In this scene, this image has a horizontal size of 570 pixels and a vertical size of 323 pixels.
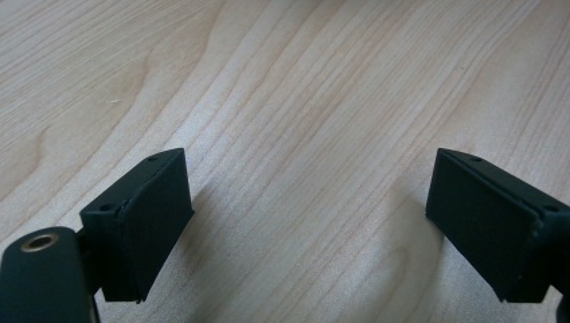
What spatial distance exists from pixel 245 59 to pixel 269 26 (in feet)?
0.08

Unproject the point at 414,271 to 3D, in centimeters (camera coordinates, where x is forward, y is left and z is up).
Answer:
(9.4, -4.2, -3.5)

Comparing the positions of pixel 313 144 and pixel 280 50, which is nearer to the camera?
pixel 313 144

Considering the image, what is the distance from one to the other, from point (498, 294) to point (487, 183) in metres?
0.02

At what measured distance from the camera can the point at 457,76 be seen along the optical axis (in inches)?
5.03

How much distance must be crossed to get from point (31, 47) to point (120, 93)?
0.06 meters

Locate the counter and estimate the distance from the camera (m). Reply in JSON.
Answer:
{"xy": [303, 101], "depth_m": 0.122}

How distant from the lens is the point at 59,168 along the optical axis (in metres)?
0.11

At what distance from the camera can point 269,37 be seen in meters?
0.14

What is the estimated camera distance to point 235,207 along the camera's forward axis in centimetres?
10.3

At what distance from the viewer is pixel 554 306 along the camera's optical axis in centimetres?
8.3

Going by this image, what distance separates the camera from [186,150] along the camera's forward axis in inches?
4.43

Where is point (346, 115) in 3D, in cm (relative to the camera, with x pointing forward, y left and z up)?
(11.9, -2.5, 1.9)

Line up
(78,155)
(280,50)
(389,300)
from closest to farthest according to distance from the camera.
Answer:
(389,300)
(78,155)
(280,50)

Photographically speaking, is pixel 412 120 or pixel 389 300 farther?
pixel 412 120

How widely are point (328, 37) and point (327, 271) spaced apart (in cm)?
10.4

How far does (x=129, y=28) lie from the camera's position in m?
0.14

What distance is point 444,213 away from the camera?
8.3cm
